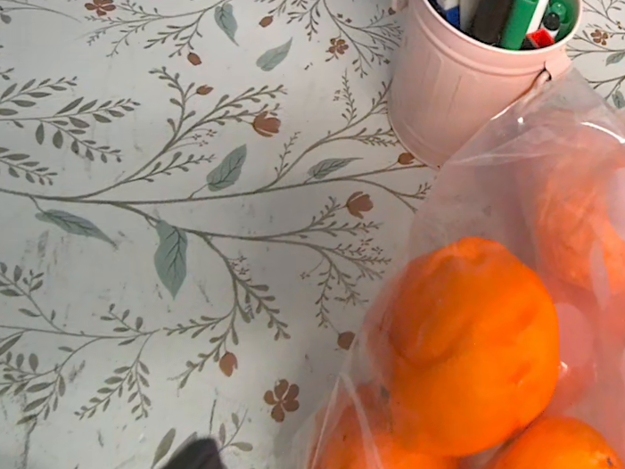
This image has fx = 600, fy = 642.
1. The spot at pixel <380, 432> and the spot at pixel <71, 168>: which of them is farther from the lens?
The spot at pixel <71, 168>
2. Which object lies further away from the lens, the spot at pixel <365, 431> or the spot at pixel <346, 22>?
The spot at pixel <346, 22>
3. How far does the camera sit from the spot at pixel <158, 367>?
33.3 cm
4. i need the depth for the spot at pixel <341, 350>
33.4 cm
